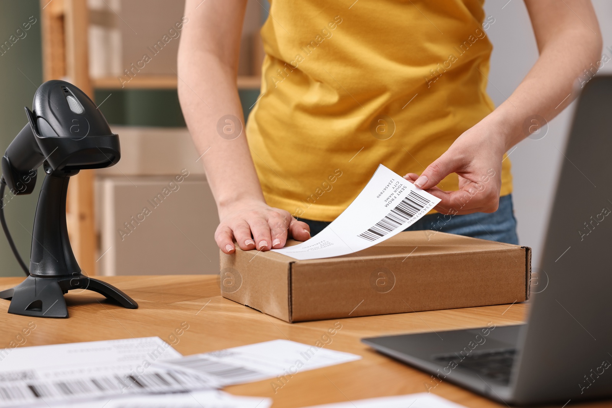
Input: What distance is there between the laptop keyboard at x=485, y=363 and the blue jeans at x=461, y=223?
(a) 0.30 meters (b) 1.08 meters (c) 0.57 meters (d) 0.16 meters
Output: (c)
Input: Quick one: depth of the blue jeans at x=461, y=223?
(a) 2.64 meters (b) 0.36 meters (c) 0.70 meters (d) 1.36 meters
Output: (d)
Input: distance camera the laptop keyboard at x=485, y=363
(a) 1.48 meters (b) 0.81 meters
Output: (b)
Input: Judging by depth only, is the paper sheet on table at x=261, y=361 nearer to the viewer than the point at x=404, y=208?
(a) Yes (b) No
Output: (a)
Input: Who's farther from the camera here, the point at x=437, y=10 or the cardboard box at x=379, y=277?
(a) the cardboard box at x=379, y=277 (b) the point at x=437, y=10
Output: (b)
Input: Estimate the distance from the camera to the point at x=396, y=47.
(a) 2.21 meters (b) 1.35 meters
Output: (b)
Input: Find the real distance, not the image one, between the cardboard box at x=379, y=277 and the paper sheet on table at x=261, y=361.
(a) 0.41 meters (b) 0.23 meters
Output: (b)
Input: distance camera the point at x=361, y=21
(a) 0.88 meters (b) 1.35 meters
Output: (b)
